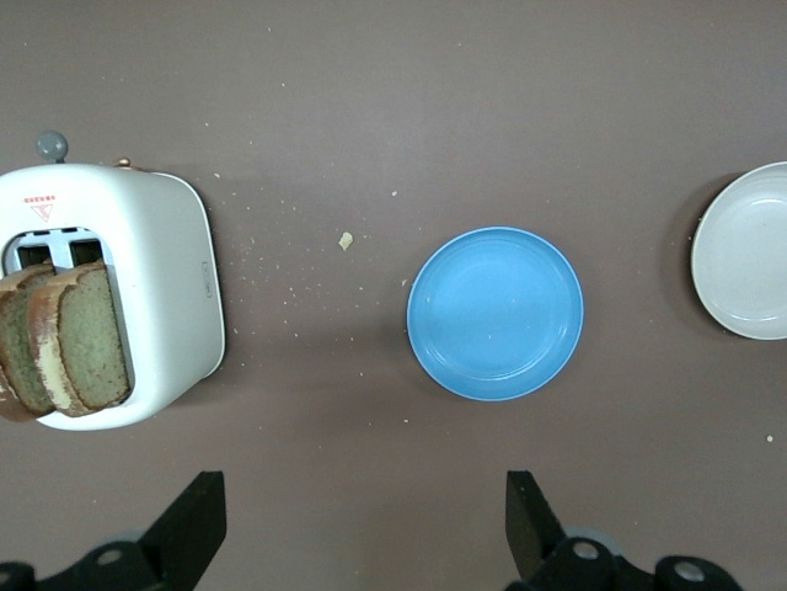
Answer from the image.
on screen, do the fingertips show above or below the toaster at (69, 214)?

Below.

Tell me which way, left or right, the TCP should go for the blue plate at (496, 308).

Right.

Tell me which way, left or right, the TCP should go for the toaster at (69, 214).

Left.

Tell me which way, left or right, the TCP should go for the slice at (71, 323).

Left.

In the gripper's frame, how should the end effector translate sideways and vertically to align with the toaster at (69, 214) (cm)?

24.9 cm left, 11.1 cm up.

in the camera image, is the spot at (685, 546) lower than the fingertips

Yes.

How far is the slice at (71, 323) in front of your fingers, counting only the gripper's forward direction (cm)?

17.3 cm.

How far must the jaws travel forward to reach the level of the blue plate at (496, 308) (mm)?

390 mm.

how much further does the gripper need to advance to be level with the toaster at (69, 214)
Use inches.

8.6 in.

